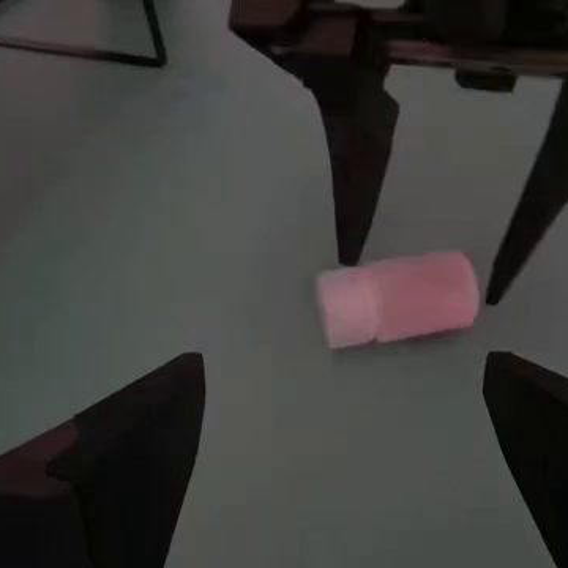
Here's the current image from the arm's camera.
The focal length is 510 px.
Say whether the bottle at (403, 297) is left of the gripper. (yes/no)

No.

